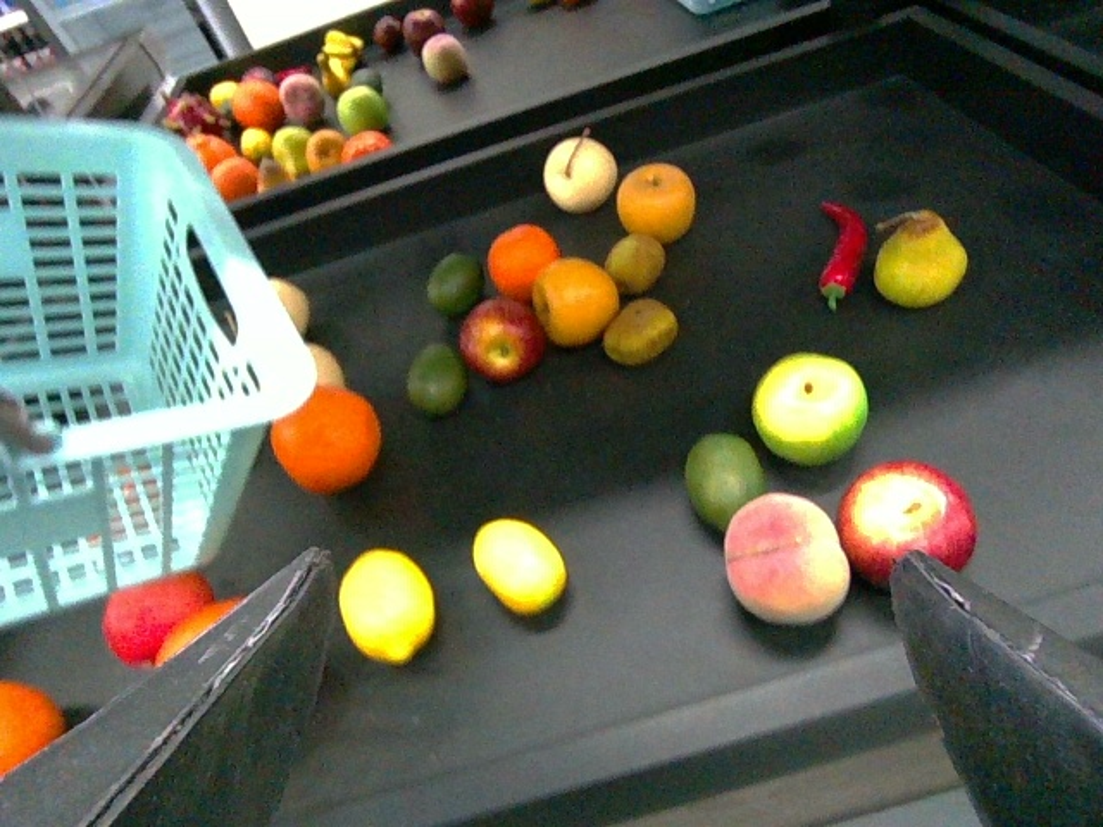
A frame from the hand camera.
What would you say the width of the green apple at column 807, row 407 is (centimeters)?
about 8 cm
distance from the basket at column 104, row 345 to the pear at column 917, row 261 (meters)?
about 0.68 m
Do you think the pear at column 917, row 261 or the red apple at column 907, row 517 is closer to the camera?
the red apple
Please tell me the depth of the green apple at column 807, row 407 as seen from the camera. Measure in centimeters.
about 49 cm
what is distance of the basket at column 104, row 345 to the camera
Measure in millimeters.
about 558 mm
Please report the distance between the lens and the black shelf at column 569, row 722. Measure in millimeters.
about 454 mm
